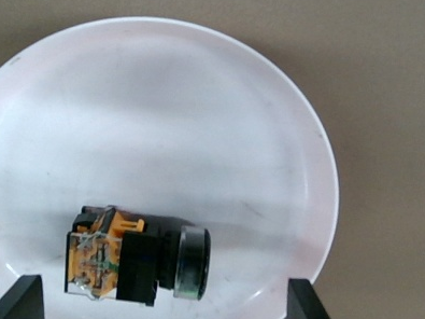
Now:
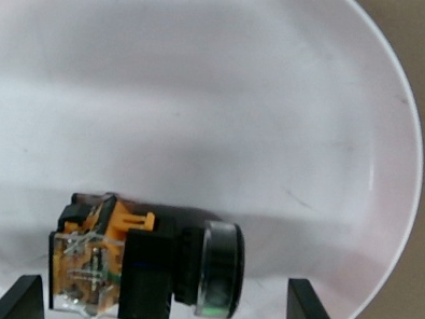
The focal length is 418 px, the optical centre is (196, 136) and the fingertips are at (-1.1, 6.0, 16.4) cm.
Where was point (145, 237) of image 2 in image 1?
[137, 236]
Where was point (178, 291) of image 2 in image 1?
[160, 277]
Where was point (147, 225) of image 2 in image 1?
[138, 228]
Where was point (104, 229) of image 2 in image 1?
[107, 230]
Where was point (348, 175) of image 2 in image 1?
[289, 191]
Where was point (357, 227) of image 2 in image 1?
[297, 231]
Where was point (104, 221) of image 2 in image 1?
[107, 225]
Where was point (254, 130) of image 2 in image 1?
[218, 158]
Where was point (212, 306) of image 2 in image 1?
[186, 289]
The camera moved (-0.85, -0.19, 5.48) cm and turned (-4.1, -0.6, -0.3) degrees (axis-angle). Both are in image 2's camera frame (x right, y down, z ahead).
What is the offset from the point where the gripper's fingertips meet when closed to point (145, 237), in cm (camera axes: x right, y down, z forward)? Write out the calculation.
In image 1: (137, 236)
Lens distortion: small
Corrected for the turn = (137, 236) rotated by (4.1, 0.6, 0.3) degrees = (142, 204)
Shift in y = 204 - 237 = -33 px
Pixels from centre = 204 - 136 = 68 px
Depth = (focal length * move down - pixels from centre * move ahead) / shift = (418 * (-0.19) - 68 * 5.48) / (-33) = (-79.42 - 372.64) / (-33) = -452.06 / (-33) = 13.7 cm
Right of the camera = (x - centre x) * depth / focal length = (145 - 196) * 13.7 / 418 = -1.7 cm
Down from the camera = (y - centre y) * depth / focal length = (237 - 136) * 13.7 / 418 = 3.3 cm
From the fingertips = (right, down, depth) - fingertips = (-1.7, 3.3, 13.7) - (-1.1, 6.0, 16.4) = (-0.6, -2.7, -2.7) cm
Between the fingers? no
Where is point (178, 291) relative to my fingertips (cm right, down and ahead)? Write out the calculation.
In image 1: (160, 277)
Lens distortion: small
Corrected for the turn = (160, 277) rotated by (4.1, 0.6, 0.3) degrees = (164, 244)
Shift in y = 244 - 291 = -47 px
Pixels from centre = 244 - 136 = 108 px
Depth = (focal length * move down - pixels from centre * move ahead) / shift = (418 * (-0.19) - 108 * 5.48) / (-47) = (-79.42 - 591.84) / (-47) = -671.26 / (-47) = 14.3 cm
Right of the camera = (x - centre x) * depth / focal length = (178 - 196) * 14.3 / 418 = -0.6 cm
Down from the camera = (y - centre y) * depth / focal length = (291 - 136) * 14.3 / 418 = 5.3 cm
From the fingertips = (right, down, depth) - fingertips = (-0.6, 5.3, 14.3) - (-1.1, 6.0, 16.4) = (0.5, -0.7, -2.1) cm
Between the fingers? yes
